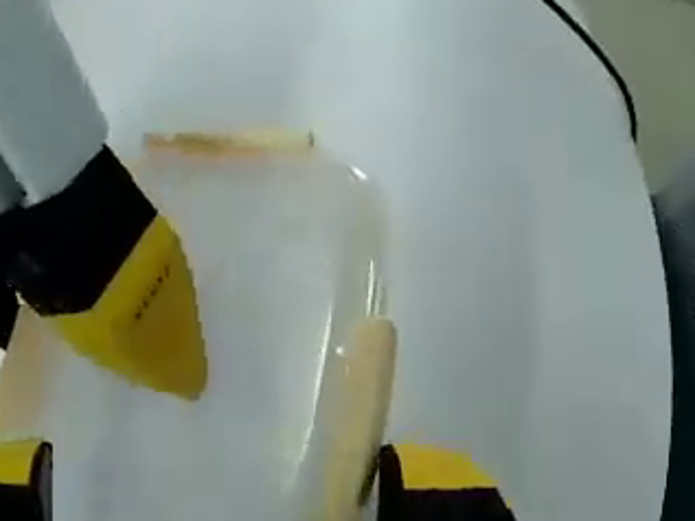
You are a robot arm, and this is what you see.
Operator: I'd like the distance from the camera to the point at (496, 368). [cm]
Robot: 19.1 cm.
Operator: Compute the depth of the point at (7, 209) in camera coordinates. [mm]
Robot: 59 mm.
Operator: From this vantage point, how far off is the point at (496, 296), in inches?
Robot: 8.0 in.
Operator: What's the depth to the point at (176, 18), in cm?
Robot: 30.1 cm.
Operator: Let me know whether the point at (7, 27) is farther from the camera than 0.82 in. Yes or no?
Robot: Yes.
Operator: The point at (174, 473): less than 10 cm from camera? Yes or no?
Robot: No.
